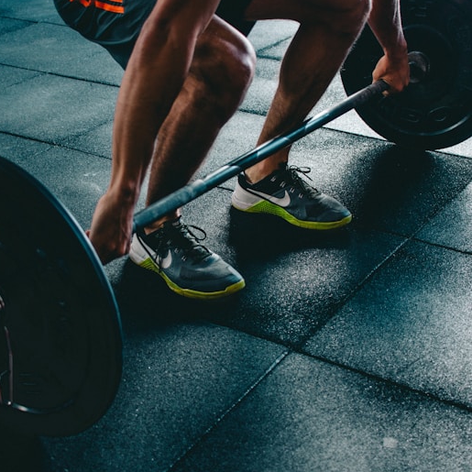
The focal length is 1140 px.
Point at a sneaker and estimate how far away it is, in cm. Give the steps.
Position in the image: (290, 200)
Opposite edges: (236, 185), (351, 216)
Size in the image = √((351 - 236)² + (216 - 185)²) = 119 px
Actual size ≈ 26.5 cm
Depth = focal length · actual size / size in the image = 1140 · 26.5 / 119 = 253.9 cm
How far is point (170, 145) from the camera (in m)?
2.238
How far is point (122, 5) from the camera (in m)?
2.191
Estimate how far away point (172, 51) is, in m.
1.926
